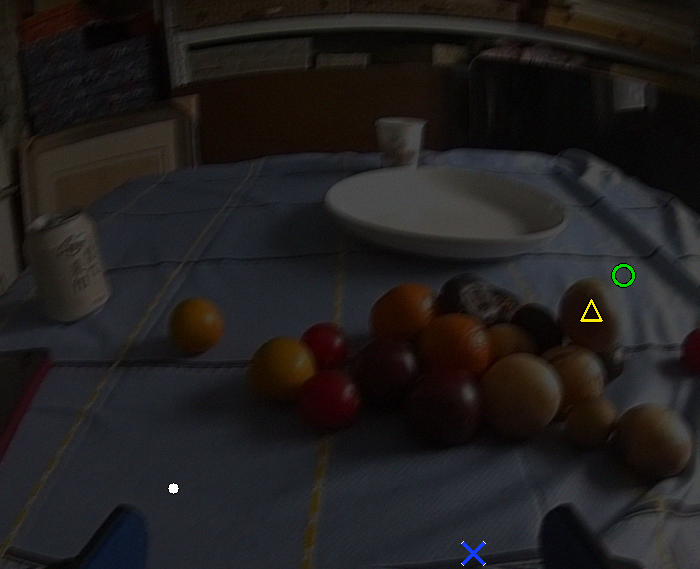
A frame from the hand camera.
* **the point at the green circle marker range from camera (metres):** 0.43
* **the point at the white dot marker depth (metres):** 0.21
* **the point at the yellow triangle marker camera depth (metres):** 0.26
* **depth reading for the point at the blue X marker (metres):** 0.16
